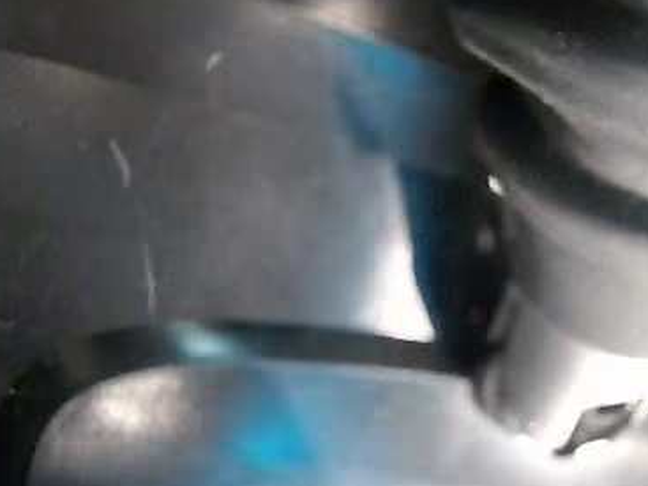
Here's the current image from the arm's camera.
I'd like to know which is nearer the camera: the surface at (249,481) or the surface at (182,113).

the surface at (182,113)

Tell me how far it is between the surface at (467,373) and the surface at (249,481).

around 5.5 centimeters

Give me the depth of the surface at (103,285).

around 10.9 centimeters

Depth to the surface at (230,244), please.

around 10.6 centimeters

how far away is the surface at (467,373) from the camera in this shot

around 11.2 centimeters

